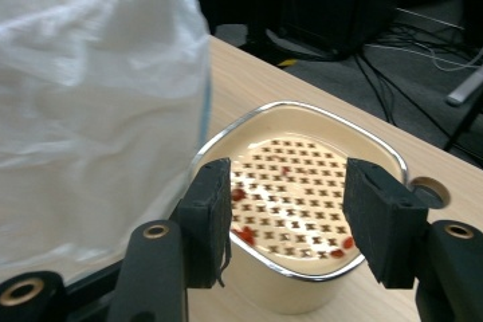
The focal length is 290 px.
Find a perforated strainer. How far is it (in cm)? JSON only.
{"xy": [289, 144], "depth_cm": 27.1}
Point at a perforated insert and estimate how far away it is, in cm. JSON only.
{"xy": [289, 171], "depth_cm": 25.0}
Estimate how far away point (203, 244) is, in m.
0.072
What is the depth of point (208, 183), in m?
0.083
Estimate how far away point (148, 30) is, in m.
0.167
